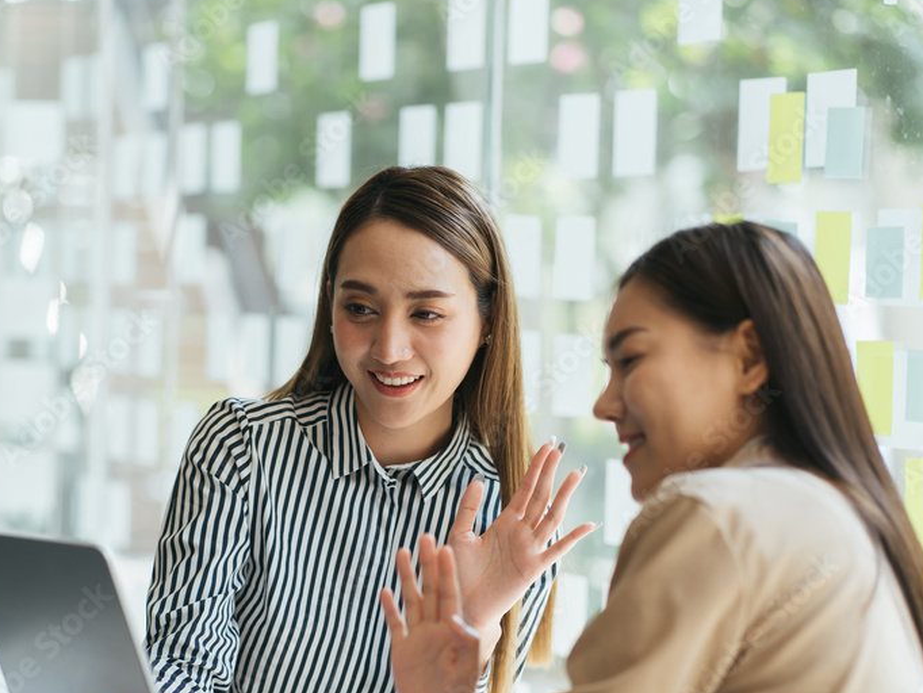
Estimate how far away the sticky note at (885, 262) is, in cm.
207.8
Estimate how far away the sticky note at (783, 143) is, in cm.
221.9
